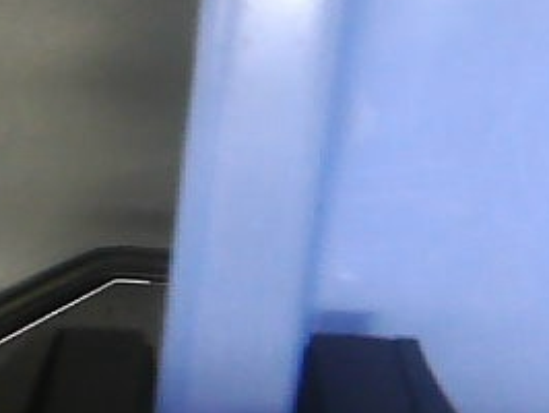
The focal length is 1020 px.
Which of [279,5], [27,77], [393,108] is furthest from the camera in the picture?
[27,77]

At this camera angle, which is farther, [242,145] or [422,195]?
[422,195]

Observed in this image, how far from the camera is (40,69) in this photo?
0.935 m

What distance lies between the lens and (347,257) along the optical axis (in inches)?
5.35

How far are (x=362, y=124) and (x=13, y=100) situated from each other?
84.7 cm

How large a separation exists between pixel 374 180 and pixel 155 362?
0.042 m

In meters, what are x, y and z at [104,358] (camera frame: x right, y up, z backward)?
(-0.018, -0.016, -0.105)

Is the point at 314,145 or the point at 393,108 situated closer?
the point at 314,145

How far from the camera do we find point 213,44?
0.098 metres

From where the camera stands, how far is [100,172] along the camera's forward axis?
0.946 meters

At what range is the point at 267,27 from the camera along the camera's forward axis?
0.323 ft

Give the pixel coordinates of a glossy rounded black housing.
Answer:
[56, 304]

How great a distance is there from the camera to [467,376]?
0.460 feet

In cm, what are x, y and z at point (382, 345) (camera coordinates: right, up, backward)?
(1.2, -1.5, -11.2)

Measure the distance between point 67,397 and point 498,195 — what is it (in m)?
0.065

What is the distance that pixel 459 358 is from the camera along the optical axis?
140mm

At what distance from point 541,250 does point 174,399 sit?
0.192ft

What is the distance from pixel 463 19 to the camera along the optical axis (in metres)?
0.131
